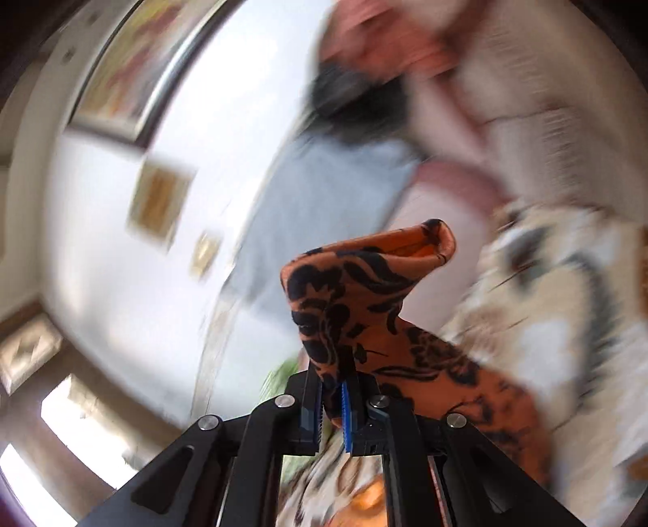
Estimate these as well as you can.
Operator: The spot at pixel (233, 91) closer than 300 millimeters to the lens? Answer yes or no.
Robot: No.
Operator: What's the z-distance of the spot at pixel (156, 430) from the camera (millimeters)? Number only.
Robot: 1007
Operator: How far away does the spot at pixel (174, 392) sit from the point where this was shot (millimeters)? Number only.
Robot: 1129
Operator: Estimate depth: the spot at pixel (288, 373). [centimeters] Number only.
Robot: 92.3
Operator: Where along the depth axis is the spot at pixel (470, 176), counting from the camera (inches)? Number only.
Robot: 19.6
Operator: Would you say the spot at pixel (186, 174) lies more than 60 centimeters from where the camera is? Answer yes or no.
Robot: Yes.
